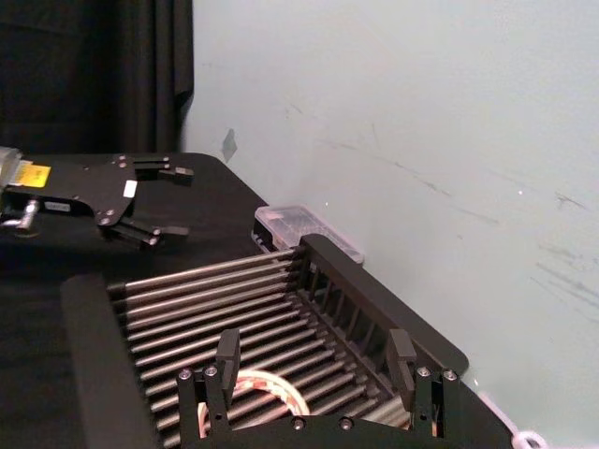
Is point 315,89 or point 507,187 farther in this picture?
point 315,89

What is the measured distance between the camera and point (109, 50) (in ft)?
2.906

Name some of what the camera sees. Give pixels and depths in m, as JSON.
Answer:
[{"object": "white tape", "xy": [262, 383], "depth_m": 0.327}]

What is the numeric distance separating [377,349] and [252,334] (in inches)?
5.15

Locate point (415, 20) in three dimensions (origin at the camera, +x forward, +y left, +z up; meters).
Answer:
(0.389, -0.121, 0.223)

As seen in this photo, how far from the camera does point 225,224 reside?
0.602 metres

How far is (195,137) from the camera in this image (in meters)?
1.007

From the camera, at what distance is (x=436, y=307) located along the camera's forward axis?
0.415 m

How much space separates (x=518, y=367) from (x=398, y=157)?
24.9 cm

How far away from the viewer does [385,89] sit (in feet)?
1.426

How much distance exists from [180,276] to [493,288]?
30.0 centimetres

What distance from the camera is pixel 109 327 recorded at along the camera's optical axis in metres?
0.262

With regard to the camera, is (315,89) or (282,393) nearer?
(282,393)

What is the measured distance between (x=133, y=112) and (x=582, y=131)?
0.966 meters

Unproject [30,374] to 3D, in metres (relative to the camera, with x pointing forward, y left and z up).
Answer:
(0.313, 0.232, -0.124)

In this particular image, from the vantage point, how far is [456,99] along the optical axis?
361 millimetres

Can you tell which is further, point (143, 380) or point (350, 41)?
point (350, 41)

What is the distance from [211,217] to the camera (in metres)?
0.614
